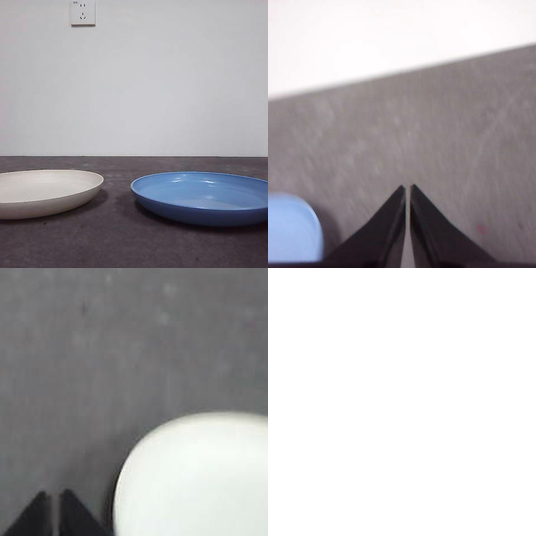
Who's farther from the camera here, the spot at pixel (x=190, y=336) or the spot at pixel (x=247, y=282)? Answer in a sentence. Of the spot at pixel (x=190, y=336) and the spot at pixel (x=247, y=282), the one sitting further away is the spot at pixel (x=247, y=282).
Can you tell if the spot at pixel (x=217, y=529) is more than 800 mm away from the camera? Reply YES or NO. NO
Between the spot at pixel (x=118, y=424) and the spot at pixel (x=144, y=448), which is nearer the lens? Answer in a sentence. Of the two, the spot at pixel (x=144, y=448) and the spot at pixel (x=118, y=424), the one nearest the camera is the spot at pixel (x=144, y=448).
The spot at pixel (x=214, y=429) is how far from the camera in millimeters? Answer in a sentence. The depth of the spot at pixel (x=214, y=429) is 347 mm.
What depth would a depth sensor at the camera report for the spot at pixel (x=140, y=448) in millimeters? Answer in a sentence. As far as I can tell, the spot at pixel (x=140, y=448) is 303 mm from the camera.
